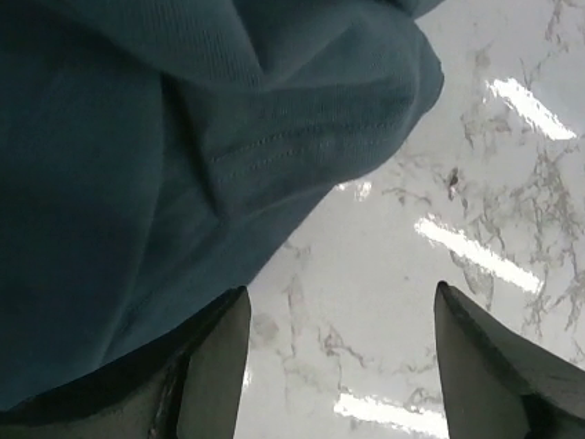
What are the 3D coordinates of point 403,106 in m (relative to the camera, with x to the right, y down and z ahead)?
(0.035, -0.035, 0.169)

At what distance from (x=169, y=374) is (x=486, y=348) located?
57mm

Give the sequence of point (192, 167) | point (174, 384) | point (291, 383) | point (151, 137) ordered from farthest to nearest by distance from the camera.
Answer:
1. point (291, 383)
2. point (192, 167)
3. point (151, 137)
4. point (174, 384)

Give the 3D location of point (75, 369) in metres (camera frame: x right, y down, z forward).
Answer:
(-0.059, 0.041, 0.151)

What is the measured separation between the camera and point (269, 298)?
186 mm

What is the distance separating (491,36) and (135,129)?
14.6cm

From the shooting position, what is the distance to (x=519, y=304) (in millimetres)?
247

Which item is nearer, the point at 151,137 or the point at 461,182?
the point at 151,137

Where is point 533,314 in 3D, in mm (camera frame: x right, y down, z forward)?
(118, 46, 254)

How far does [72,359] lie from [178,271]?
1.46 inches

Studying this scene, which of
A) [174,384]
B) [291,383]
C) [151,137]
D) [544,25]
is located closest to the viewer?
[174,384]

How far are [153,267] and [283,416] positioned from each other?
0.078m

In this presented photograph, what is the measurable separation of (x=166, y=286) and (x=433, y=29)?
130 mm

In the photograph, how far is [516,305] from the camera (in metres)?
0.247

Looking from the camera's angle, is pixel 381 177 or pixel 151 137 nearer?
pixel 151 137

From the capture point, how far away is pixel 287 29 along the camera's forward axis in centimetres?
13.8

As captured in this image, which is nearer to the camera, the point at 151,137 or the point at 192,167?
the point at 151,137

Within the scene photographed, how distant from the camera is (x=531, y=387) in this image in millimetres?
80

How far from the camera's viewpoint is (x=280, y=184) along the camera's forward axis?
169 millimetres

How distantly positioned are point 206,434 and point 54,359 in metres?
0.064

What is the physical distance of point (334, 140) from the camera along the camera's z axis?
0.557 feet

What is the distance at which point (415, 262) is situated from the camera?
0.213 metres

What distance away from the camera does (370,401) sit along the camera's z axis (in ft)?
0.709
